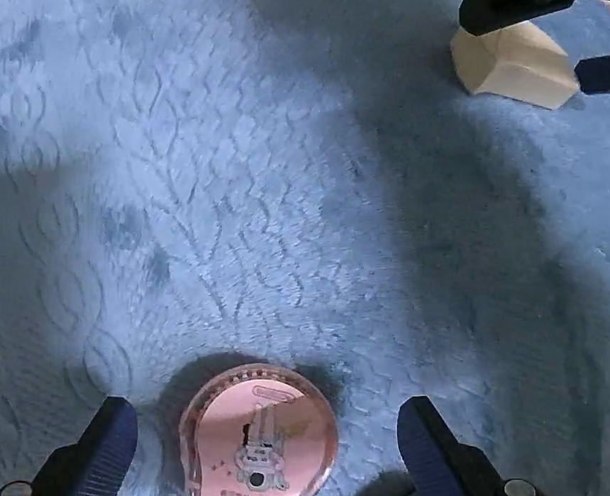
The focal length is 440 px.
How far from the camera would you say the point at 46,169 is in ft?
0.461

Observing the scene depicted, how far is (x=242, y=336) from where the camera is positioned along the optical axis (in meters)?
0.137

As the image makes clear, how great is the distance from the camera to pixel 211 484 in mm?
110

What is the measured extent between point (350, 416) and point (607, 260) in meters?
0.145

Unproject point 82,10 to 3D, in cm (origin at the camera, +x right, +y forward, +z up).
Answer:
(-9.9, 16.2, 11.4)

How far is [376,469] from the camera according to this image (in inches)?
5.21

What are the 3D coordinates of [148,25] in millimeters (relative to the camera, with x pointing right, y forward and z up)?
(-65, 164, 99)

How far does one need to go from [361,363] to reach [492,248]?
0.071 meters

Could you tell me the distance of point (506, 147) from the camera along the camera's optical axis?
176 mm

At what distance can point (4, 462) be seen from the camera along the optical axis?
110mm

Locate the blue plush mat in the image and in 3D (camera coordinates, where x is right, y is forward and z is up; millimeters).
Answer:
(262, 185), at (-15, 152, 22)

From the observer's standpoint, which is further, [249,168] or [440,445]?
[249,168]

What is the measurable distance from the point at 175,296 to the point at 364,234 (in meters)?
0.068

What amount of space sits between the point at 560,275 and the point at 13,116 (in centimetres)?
23.7

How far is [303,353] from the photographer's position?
139mm

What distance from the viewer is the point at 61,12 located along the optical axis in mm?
161

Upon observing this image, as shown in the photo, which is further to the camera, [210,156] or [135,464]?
[210,156]

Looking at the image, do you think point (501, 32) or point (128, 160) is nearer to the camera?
point (128, 160)
